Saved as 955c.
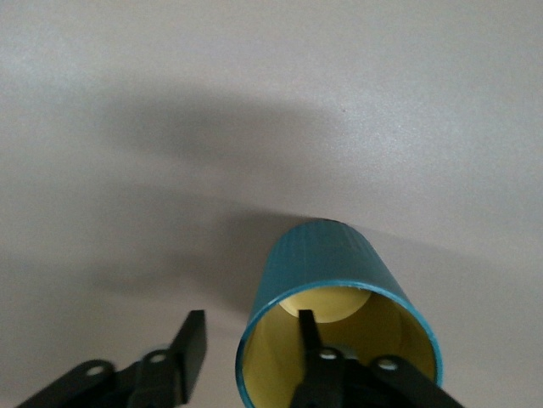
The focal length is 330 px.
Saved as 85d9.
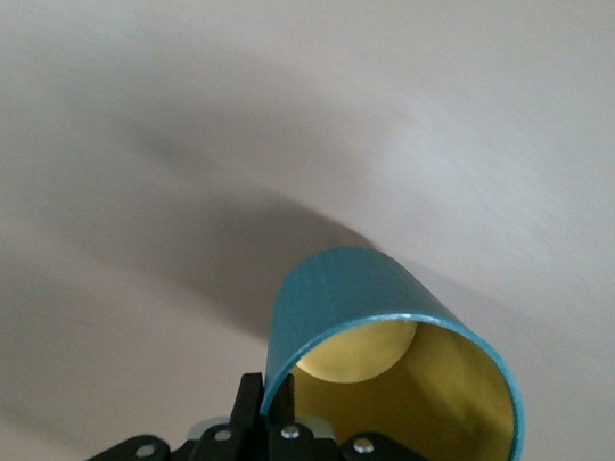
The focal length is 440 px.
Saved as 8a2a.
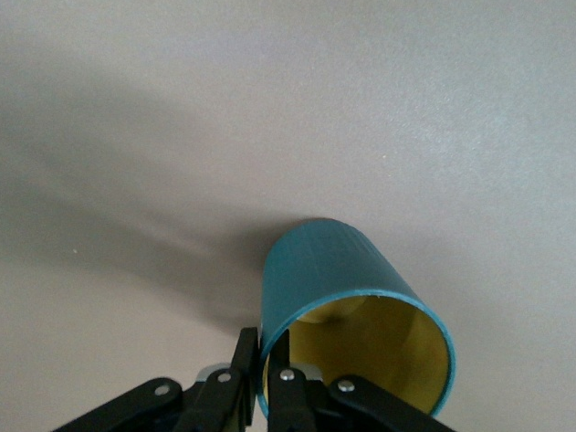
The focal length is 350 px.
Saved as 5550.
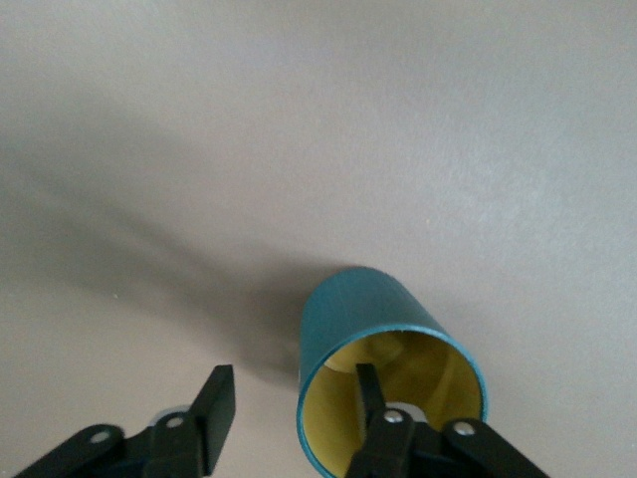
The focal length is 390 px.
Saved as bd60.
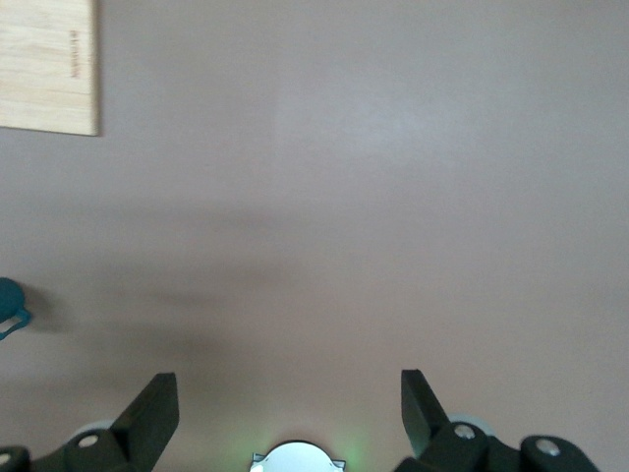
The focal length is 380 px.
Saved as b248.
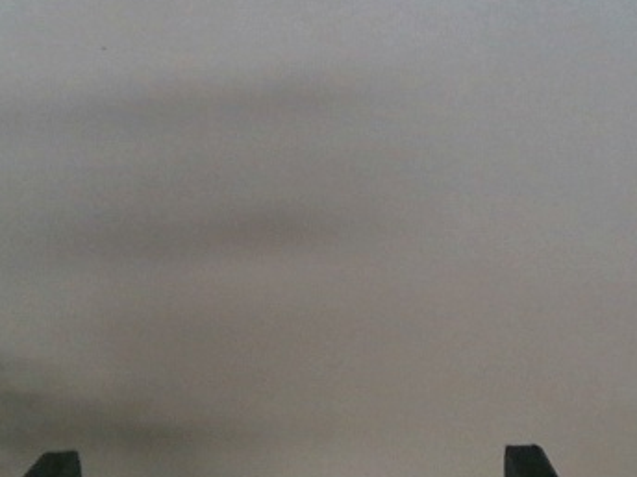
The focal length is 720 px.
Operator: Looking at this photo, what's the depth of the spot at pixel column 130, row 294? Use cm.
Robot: 65.5cm.
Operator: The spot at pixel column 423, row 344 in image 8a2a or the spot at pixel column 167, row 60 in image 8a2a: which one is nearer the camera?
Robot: The spot at pixel column 423, row 344 in image 8a2a.
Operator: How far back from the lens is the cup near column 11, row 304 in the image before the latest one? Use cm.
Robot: 65.2cm.
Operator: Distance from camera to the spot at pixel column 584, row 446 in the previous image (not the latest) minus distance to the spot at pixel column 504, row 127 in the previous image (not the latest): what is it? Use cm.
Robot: 12.5cm.
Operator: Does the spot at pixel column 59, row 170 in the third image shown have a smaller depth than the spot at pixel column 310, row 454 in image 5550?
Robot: Nope.
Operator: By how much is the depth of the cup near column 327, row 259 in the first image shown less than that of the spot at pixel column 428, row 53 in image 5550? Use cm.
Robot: 7.5cm.
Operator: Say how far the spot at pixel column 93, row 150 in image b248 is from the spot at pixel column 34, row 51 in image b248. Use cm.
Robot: 9.3cm.
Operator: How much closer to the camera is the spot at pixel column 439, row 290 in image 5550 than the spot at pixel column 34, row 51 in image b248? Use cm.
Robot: 33.2cm.
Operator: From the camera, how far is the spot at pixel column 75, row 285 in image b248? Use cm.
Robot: 65.7cm.
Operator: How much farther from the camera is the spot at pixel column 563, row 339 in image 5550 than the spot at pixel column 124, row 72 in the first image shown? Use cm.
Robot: 6.9cm.
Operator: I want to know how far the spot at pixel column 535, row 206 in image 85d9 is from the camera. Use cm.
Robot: 23.9cm.
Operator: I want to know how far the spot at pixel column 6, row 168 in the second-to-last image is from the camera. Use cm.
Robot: 64.1cm.
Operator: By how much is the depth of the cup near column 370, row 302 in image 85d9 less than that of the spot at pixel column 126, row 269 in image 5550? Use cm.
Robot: 9.6cm.
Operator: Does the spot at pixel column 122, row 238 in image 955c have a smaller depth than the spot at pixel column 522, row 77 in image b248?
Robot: Yep.
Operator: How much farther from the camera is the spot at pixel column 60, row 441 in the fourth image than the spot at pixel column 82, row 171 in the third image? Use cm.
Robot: 5.1cm.
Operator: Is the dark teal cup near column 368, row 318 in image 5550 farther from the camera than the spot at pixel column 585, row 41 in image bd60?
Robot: Nope.
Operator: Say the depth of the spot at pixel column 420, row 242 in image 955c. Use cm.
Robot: 21.0cm.
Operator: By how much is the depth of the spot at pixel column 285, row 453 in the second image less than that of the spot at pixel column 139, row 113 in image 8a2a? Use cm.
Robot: 9.1cm.
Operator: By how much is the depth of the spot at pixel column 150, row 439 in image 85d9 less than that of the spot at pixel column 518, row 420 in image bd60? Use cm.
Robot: 62.7cm.
